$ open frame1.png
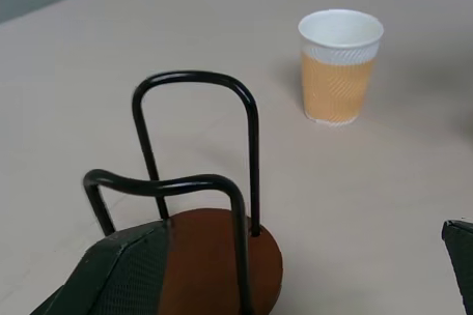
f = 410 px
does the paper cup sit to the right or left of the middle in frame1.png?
Right.
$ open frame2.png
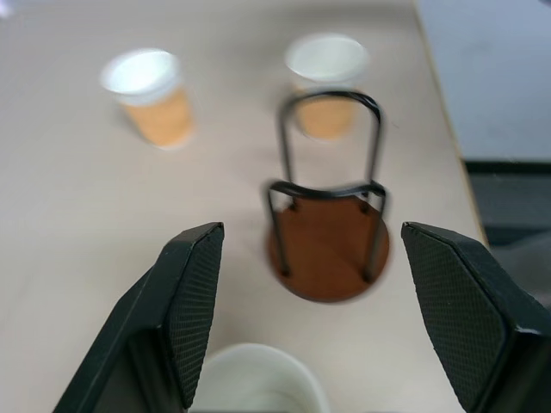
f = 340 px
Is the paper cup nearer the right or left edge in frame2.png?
Left.
